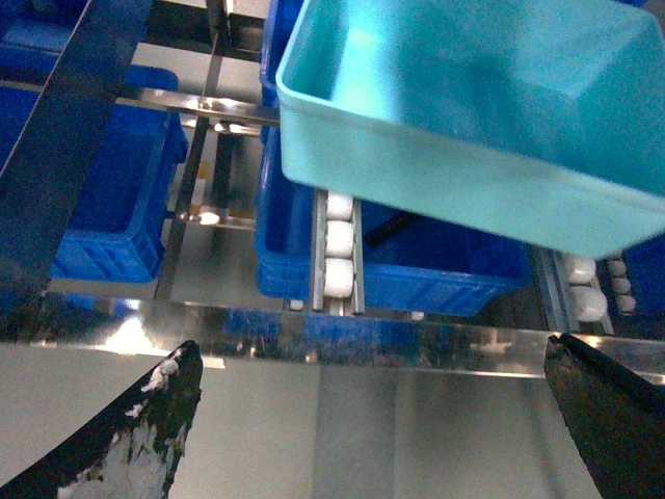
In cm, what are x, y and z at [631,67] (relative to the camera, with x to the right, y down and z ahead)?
(27.8, -18.4, 40.2)

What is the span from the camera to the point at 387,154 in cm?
28.4

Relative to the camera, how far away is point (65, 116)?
0.320 meters

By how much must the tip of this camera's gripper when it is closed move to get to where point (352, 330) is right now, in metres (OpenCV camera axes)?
(0.000, 0.029, 0.209)

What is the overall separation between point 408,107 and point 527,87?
0.512 feet

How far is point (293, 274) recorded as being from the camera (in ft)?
2.047

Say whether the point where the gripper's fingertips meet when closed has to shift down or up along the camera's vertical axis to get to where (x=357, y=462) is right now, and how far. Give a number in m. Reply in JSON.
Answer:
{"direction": "down", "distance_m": 0.394}

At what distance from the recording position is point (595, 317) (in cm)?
37.1

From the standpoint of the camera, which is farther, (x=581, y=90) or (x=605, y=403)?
(x=581, y=90)

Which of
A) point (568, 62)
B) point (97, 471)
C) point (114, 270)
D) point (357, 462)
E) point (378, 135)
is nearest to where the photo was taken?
point (97, 471)

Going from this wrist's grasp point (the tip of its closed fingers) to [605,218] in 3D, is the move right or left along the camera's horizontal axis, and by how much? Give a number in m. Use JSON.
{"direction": "right", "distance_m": 0.181}

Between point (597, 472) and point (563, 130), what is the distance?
44.1 centimetres

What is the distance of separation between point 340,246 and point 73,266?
1.537ft

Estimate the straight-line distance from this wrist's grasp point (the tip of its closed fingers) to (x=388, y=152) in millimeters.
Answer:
206

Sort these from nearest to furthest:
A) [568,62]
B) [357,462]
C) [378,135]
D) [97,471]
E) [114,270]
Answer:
[97,471], [378,135], [568,62], [114,270], [357,462]

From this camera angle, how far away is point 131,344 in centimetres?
27.8

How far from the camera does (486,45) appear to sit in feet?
1.462

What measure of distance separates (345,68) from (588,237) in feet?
0.920

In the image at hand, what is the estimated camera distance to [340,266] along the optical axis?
337 mm

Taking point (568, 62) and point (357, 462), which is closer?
point (568, 62)

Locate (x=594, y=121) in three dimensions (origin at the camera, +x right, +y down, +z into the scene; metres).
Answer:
(0.260, -0.142, 0.430)

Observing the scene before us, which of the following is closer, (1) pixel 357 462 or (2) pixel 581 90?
(2) pixel 581 90

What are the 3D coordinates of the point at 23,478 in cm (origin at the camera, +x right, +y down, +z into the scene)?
(-4.6, 3.2, 6.1)

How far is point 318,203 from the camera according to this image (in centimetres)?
36.8

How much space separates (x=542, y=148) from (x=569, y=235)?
143 millimetres

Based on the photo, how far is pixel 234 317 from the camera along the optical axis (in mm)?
297

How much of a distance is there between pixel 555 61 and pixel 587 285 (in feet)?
0.809
